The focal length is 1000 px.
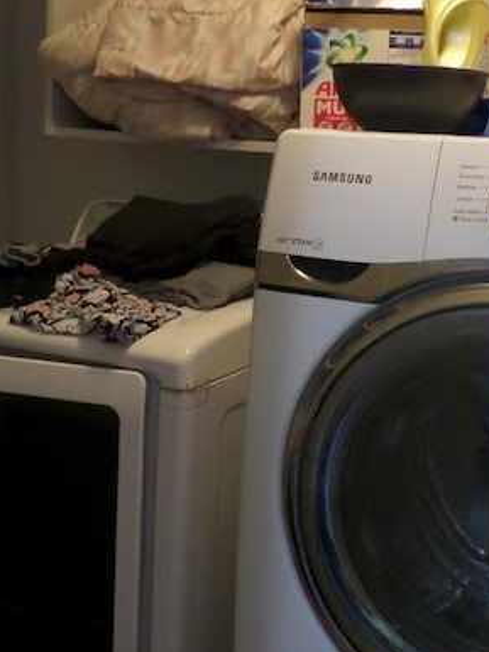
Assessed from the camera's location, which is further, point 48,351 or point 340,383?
point 48,351

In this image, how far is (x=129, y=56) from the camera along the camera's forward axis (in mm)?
1740

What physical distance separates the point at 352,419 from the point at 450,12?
749 mm

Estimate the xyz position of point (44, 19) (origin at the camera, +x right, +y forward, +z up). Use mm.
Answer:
(-453, 2235, 696)

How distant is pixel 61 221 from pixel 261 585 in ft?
4.20

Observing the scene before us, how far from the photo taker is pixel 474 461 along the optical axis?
46.5 inches

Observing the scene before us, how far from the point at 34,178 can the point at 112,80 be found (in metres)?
0.59

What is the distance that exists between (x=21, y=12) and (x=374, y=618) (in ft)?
5.40

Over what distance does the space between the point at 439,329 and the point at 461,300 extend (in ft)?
0.15

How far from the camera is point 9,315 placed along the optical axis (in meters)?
1.50

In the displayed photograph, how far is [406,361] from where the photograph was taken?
1.12m

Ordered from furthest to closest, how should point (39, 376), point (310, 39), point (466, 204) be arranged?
1. point (310, 39)
2. point (39, 376)
3. point (466, 204)

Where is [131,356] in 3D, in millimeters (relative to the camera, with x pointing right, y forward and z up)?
(-152, 1368, -39)

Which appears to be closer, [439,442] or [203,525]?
[439,442]

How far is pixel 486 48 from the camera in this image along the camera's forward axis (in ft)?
5.28

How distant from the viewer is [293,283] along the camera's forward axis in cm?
116

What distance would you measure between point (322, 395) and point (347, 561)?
7.8 inches

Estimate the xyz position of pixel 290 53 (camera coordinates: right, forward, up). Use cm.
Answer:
(8, 171, 48)

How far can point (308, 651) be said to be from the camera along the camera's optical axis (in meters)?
1.21

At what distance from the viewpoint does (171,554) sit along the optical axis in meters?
1.39

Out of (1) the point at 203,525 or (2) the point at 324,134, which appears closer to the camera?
(2) the point at 324,134

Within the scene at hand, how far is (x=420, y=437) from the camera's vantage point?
3.91 ft

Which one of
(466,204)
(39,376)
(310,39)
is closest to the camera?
(466,204)
